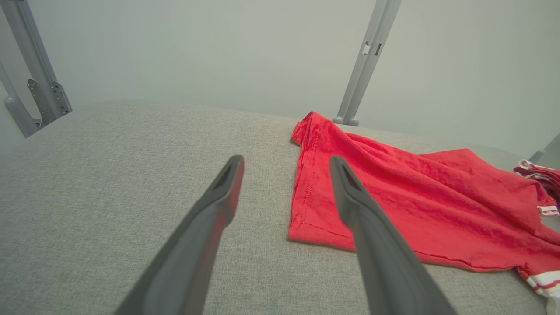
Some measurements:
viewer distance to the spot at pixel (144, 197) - 23 cm
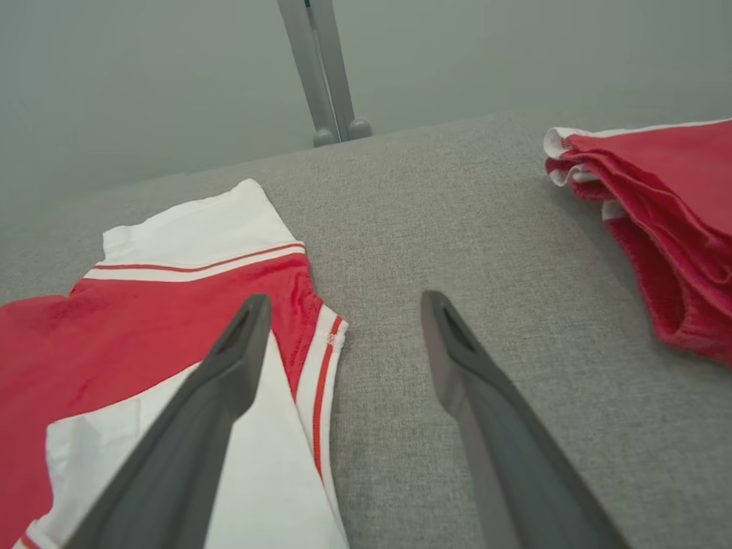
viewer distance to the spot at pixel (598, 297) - 20 cm
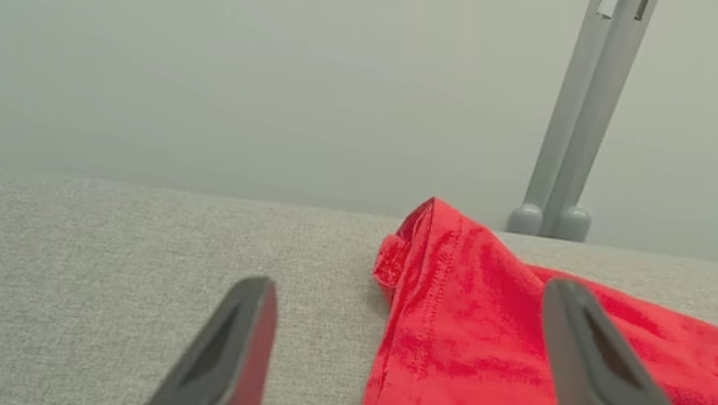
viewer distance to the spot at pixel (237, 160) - 72 cm
